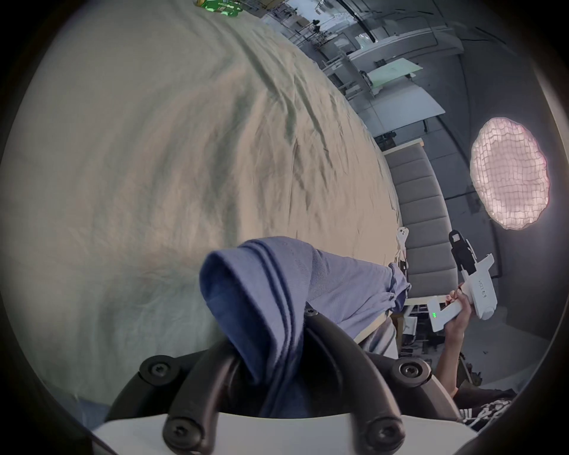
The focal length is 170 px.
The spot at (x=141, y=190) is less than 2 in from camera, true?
No.
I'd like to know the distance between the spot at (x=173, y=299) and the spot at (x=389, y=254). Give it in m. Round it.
Straight line: 0.67 m.
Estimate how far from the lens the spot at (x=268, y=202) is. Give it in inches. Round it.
Roughly 7 in from the viewpoint.
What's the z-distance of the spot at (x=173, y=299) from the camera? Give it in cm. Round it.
9 cm or so.
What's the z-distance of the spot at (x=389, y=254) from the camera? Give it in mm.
562 mm or so.
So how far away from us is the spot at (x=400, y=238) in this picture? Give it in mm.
Close to 814 mm.
